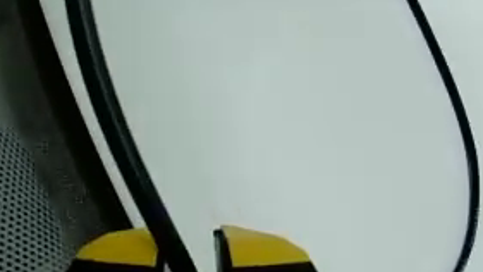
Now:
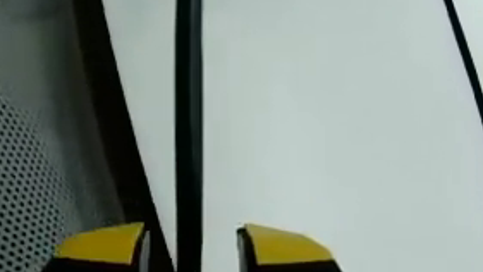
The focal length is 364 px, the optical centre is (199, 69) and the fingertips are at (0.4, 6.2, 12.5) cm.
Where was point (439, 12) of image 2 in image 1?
out of view
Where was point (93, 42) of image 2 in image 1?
[39, 40]
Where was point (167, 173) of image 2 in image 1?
[108, 156]
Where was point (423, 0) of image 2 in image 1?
out of view
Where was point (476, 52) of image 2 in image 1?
out of view
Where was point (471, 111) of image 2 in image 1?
[422, 53]
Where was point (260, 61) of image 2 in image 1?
[197, 35]
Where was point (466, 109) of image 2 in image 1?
[416, 51]
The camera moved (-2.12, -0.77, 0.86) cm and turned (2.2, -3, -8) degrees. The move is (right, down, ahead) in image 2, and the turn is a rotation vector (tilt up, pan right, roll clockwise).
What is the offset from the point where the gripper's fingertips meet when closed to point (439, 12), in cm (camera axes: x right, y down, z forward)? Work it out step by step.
Match in image 1: out of view, so can't triangulate
Depth by eye: about 23.7 cm
Right of the camera: about 18.7 cm
Down from the camera: about -4.4 cm
From the fingertips = (right, down, depth) - fingertips = (18.7, -4.4, 23.7) - (0.4, 6.2, 12.5) = (18.3, -10.6, 11.2) cm
Between the fingers? no
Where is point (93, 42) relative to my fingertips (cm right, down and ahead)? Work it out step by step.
Match in image 1: (39, 40)
Lens distortion: too large to triangulate
Depth by eye: about 19.8 cm
Right of the camera: about -6.0 cm
Down from the camera: about -1.5 cm
From the fingertips = (right, down, depth) - fingertips = (-6.0, -1.5, 19.8) - (0.4, 6.2, 12.5) = (-6.4, -7.7, 7.3) cm
Between the fingers? no
